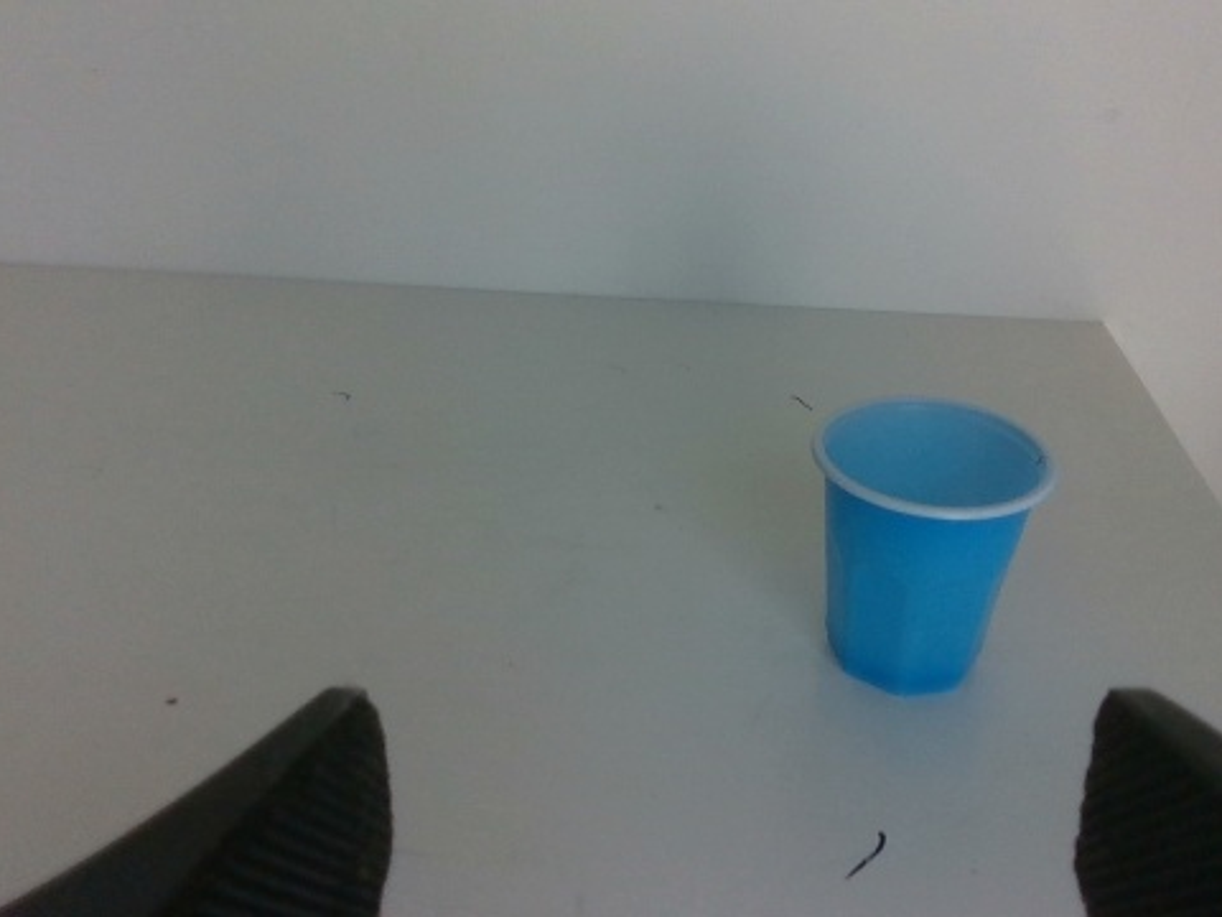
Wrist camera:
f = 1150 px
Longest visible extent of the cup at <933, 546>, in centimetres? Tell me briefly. 9.2 cm or so.
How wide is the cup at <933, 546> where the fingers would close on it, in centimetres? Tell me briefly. Probably around 5.6 cm.
